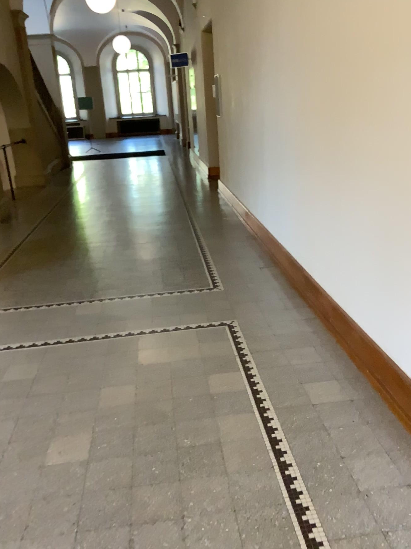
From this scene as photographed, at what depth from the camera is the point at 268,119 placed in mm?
4563

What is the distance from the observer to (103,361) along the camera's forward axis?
10.3ft

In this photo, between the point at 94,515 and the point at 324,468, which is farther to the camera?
the point at 324,468

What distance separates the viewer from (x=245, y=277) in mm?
4410

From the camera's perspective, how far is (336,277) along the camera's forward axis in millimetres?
3233

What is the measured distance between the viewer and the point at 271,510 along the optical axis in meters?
1.94

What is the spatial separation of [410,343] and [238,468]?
971mm

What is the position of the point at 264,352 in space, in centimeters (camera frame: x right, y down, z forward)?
(36, 48, 312)

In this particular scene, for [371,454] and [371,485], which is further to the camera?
[371,454]

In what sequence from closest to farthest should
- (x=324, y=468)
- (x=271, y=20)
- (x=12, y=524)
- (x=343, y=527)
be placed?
(x=343, y=527) → (x=12, y=524) → (x=324, y=468) → (x=271, y=20)

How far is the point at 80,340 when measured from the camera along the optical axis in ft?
11.3

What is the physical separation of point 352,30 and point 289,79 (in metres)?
1.27

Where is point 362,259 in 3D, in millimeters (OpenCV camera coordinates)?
(874, -87, 2784)

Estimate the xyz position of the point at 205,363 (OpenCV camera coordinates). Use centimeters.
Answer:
(0, 54, 304)

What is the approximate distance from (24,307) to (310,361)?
2382 millimetres

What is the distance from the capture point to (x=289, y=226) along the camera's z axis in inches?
168

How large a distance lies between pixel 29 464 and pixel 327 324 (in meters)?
2.01

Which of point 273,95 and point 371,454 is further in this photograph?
point 273,95

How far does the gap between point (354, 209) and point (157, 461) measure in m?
1.69

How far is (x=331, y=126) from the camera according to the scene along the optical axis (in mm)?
3034

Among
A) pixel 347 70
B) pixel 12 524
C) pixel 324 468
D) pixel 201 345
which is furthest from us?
pixel 201 345

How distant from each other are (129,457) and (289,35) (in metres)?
3.13

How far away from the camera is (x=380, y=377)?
103 inches
